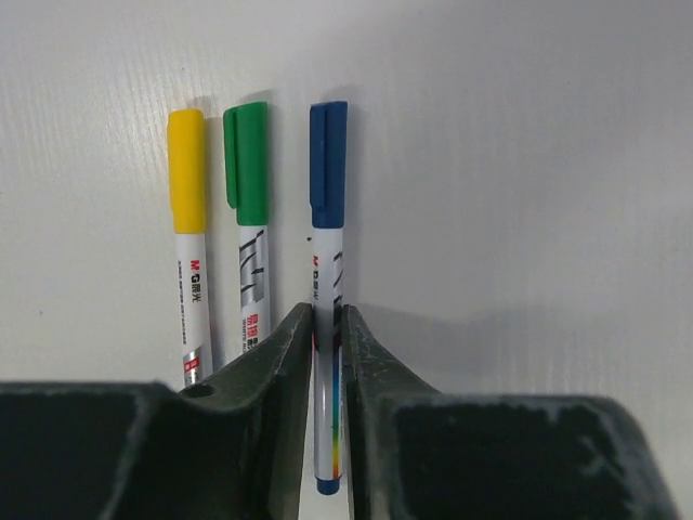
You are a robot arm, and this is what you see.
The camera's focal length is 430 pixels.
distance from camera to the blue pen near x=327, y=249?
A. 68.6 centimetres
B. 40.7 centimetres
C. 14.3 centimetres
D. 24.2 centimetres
C

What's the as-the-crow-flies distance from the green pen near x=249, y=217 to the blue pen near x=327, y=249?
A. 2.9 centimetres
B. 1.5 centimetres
A

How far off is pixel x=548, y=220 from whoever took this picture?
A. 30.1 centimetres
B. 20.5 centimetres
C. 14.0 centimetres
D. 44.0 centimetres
C

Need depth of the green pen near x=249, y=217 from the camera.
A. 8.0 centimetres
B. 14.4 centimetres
B

